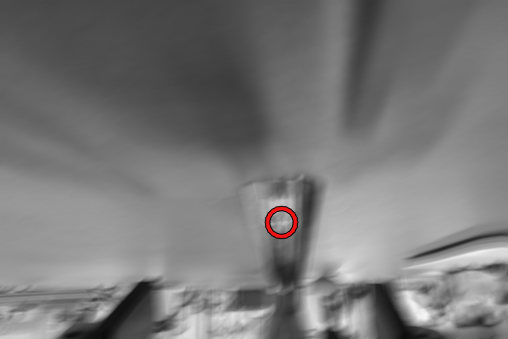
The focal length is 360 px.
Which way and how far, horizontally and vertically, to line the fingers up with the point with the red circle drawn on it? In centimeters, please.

Right by 0.8 cm / up by 3.7 cm.

